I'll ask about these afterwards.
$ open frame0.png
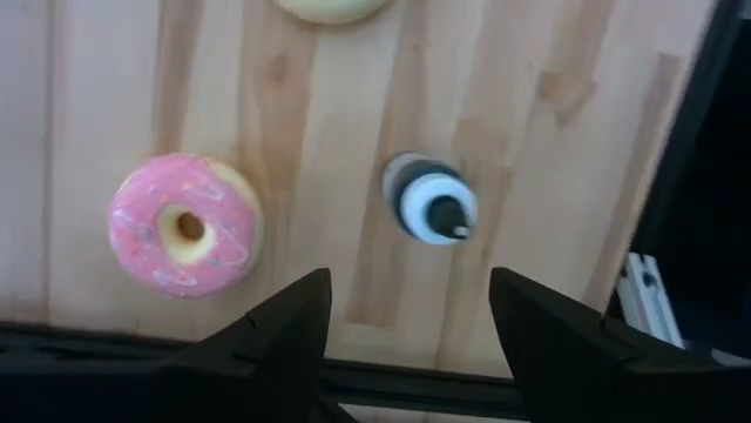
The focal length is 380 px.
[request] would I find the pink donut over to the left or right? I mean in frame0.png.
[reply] Left.
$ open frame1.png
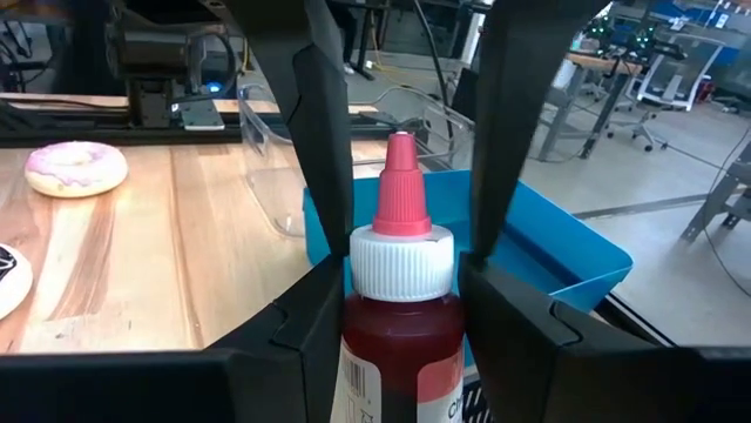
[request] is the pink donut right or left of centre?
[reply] Left.
